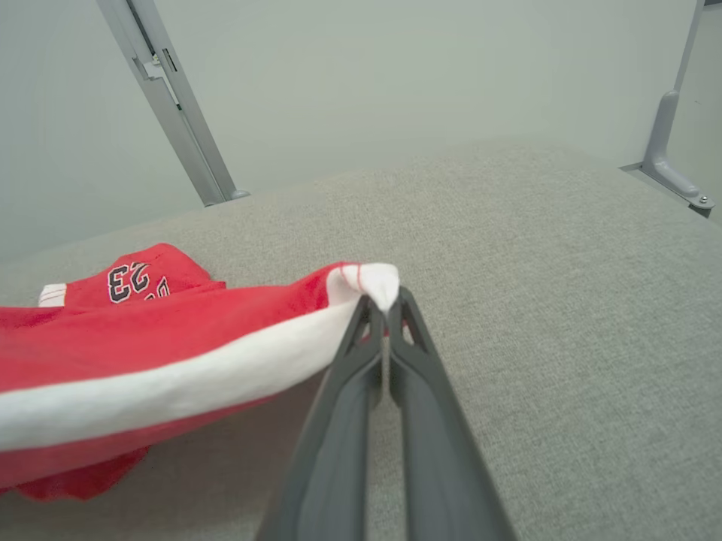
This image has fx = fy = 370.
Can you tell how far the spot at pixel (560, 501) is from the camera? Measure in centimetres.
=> That's 15.6 cm.
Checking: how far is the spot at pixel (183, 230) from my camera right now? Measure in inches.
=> Roughly 15.4 in.
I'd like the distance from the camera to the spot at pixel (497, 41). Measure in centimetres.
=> Estimated at 66.5 cm.
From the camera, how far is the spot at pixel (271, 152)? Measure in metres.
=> It's roughly 0.728 m from the lens.
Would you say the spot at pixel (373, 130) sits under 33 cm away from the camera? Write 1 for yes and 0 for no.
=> 0
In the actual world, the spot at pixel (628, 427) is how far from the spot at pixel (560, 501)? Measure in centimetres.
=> Around 5.1 cm.
